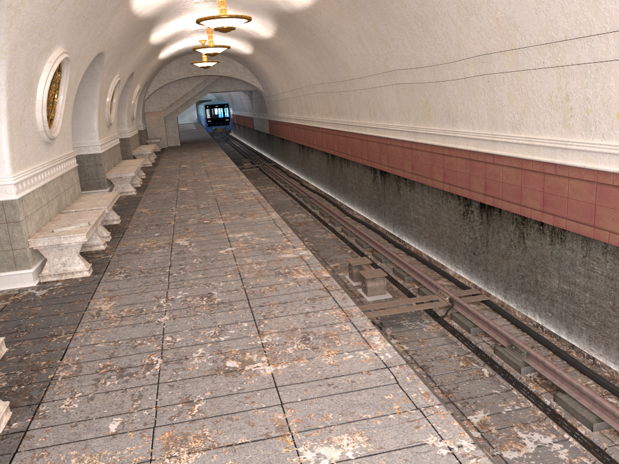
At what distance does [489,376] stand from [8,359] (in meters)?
4.49

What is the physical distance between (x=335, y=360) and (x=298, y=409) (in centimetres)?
65

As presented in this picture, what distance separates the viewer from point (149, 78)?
21.0 m

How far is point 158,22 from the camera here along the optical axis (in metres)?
12.0

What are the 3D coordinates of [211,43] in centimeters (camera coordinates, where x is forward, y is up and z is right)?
(1414, 497, -258)

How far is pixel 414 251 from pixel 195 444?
7311 mm

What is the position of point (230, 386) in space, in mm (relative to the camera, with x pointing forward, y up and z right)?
(3522, -1019, -518)

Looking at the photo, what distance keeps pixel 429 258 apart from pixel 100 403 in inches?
263

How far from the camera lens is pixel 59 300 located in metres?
5.39

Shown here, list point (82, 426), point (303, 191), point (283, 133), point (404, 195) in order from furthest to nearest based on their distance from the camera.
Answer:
point (283, 133) > point (303, 191) > point (404, 195) > point (82, 426)

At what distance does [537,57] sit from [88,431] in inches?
207

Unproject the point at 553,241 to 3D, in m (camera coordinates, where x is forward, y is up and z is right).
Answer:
(5.99, -0.11, 2.73)

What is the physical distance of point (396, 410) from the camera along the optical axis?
10.3ft

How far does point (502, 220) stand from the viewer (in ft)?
22.8

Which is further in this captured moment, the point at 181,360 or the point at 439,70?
the point at 439,70

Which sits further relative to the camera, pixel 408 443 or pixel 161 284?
pixel 161 284

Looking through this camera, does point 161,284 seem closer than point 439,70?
Yes

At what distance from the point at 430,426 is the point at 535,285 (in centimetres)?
402

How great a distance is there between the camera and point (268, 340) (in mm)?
4170

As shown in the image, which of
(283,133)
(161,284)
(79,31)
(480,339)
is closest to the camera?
(161,284)

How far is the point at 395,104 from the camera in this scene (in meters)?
9.64

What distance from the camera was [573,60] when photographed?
503cm

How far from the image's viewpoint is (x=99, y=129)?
451 inches
